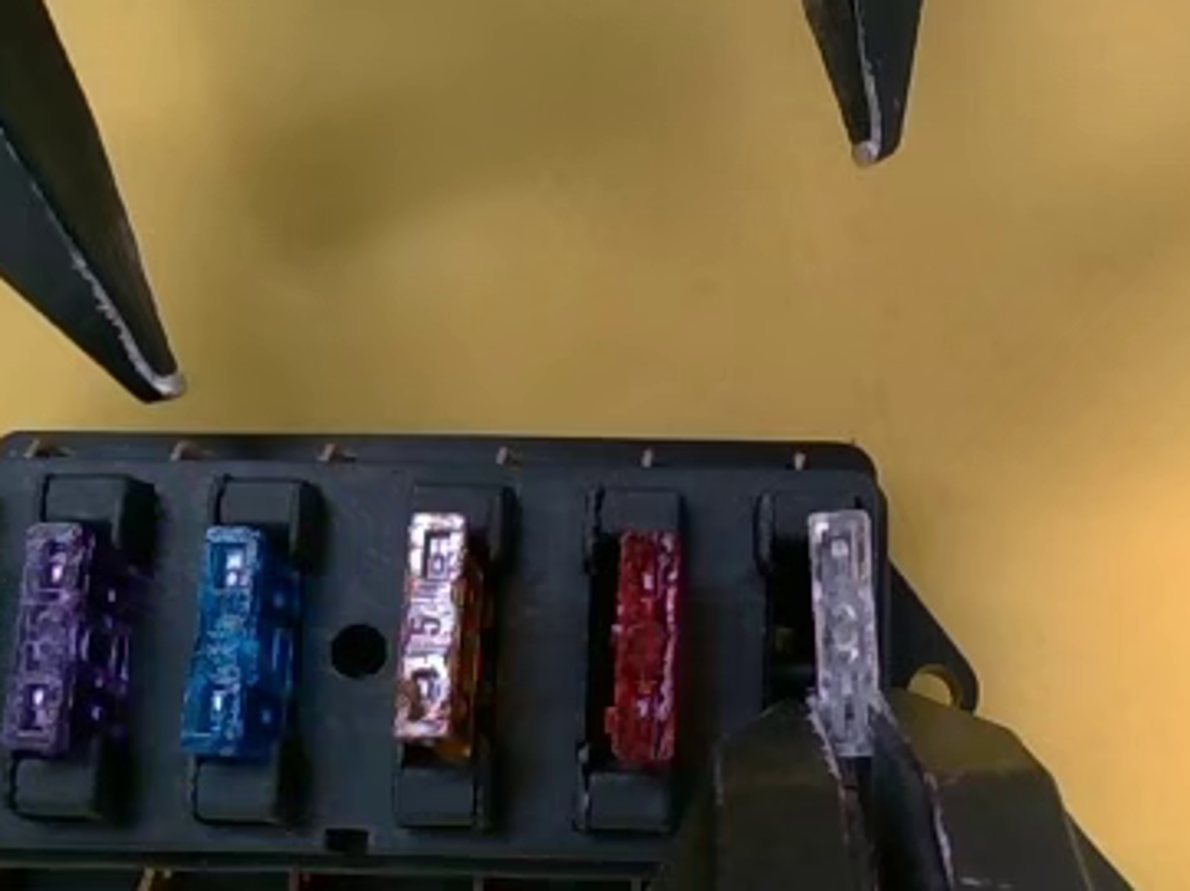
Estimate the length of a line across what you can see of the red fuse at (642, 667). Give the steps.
Physical span ≈ 2.0 cm
Endpoints: (639, 768), (647, 535)
Apparent span = √((647 − 639)² + (768 − 535)²) = 233 px
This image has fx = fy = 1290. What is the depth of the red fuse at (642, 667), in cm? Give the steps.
Depth = focal length × physical span / apparent span = 1290 × 2.0 / 233 = 11.1 cm
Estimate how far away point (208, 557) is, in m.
0.108
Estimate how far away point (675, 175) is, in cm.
14.7
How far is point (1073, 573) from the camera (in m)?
0.139
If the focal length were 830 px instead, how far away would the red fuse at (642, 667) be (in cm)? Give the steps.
Depth = focal length × physical span / apparent span = 830 × 2.0 / 233 = 7.1 cm
